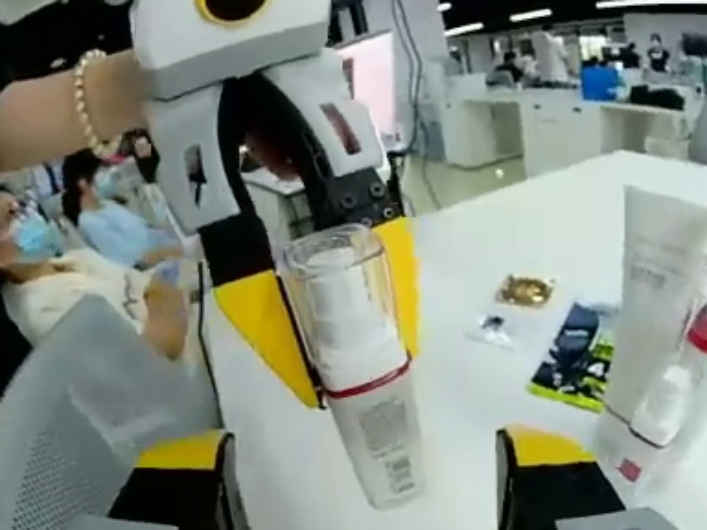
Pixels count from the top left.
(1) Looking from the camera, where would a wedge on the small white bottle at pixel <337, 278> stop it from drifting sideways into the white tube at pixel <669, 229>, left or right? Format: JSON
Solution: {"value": "right"}
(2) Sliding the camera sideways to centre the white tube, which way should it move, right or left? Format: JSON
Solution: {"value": "right"}
